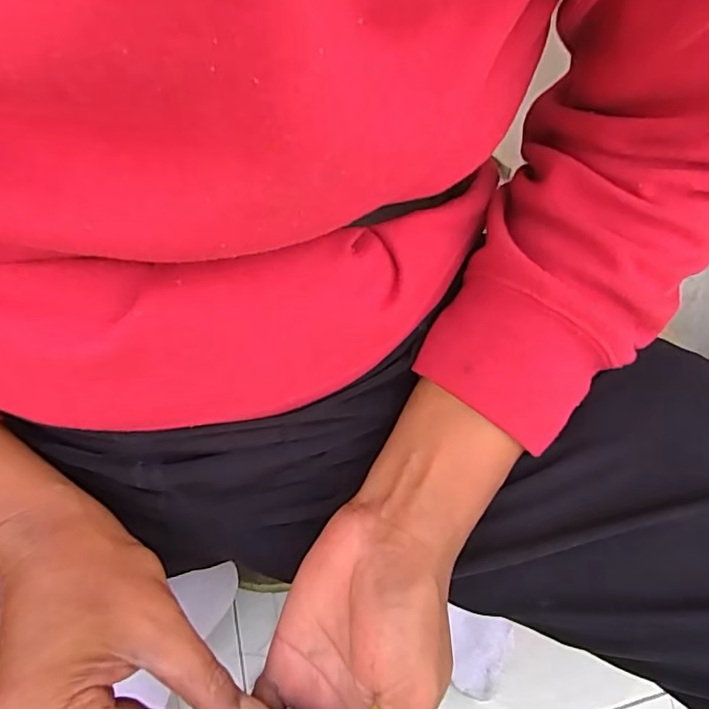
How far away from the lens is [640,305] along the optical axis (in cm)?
28.0

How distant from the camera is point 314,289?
0.246 meters

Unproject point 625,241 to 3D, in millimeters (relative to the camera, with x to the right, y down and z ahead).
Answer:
(129, -51, 273)

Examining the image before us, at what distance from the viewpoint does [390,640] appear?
0.793ft

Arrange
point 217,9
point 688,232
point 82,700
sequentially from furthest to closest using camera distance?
point 688,232
point 82,700
point 217,9

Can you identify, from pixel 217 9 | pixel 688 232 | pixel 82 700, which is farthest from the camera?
pixel 688 232

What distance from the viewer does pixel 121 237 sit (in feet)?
0.638

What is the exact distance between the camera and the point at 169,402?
10.04 inches

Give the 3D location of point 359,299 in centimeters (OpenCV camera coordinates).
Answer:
(0.3, -2.2, 25.4)

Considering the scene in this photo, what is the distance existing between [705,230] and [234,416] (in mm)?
243

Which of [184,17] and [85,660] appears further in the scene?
[85,660]

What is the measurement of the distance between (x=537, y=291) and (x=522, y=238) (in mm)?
39

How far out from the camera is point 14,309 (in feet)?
0.785

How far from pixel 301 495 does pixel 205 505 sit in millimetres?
52

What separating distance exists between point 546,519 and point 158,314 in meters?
0.206

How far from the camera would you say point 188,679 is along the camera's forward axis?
0.829 feet

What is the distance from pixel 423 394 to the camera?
303 millimetres

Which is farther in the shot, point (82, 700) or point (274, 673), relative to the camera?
point (274, 673)

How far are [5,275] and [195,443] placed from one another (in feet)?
0.346

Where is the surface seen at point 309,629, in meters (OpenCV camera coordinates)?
(-0.022, 0.142, 0.284)

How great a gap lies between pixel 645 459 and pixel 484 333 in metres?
0.107

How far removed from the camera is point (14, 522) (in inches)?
10.56

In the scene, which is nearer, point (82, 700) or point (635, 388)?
point (82, 700)
